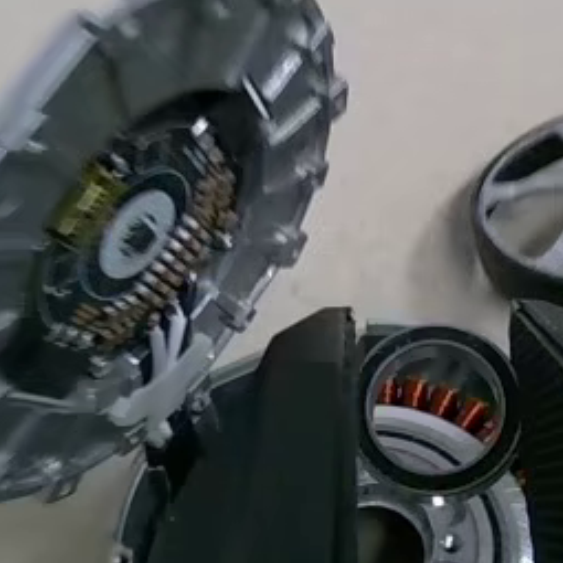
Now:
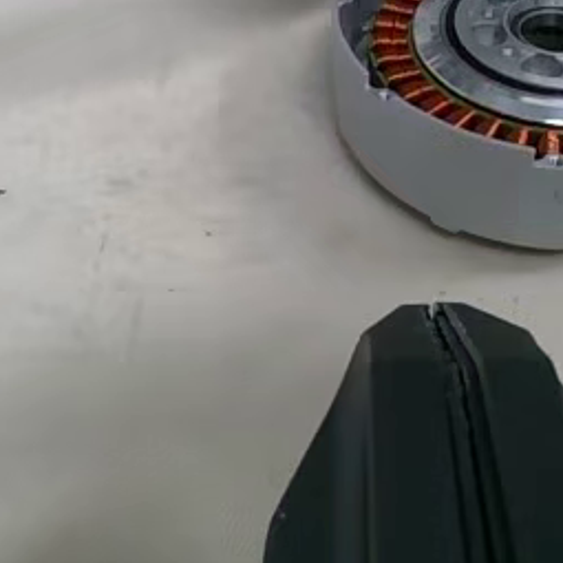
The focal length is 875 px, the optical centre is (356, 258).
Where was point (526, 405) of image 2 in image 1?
on the gripper
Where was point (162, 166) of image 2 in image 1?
out of view
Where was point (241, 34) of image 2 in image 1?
[11, 535]
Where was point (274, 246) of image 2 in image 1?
out of view
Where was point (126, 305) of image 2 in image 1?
out of view
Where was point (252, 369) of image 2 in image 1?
out of view
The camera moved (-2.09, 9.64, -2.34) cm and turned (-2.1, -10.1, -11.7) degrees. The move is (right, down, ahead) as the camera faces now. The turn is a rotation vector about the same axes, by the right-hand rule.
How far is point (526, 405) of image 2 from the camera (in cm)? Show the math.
Same point in image 1: it moves with the camera, so can't triangulate
Estimated depth ≈ 7.3 cm
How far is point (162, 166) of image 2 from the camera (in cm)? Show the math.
Same point in image 1: out of view, so can't triangulate
Estimated depth ≈ 18.8 cm
